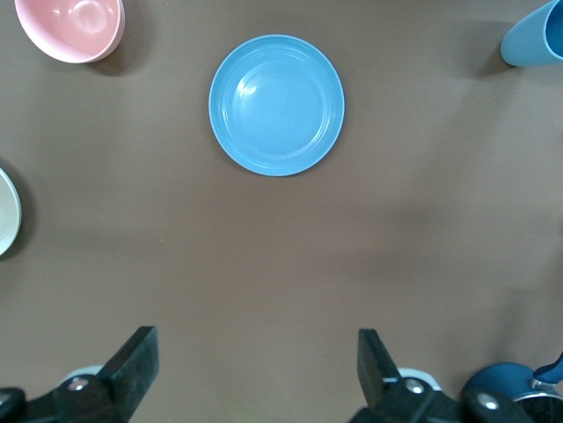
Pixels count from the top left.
What's the forward offset of the blue plate at <276, 96> from the fingertips along the tool axis? Round it. Tell me briefly.
Answer: 0.37 m or so.
sideways and vertical correction to aim the gripper at the blue plate at <276, 96>? Round it. Reply in plain English.
Answer: 0.00 m to the right and 0.19 m up in the gripper frame.
